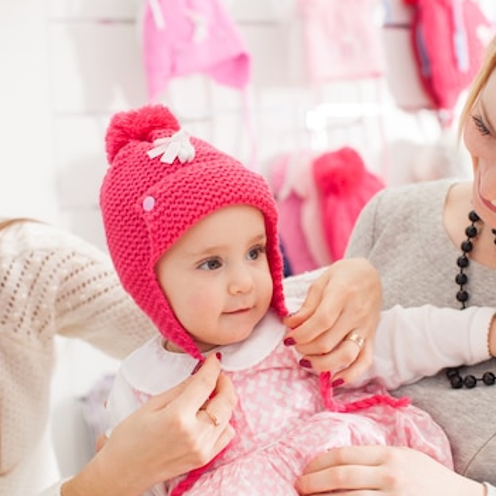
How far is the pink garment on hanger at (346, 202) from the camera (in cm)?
273.2
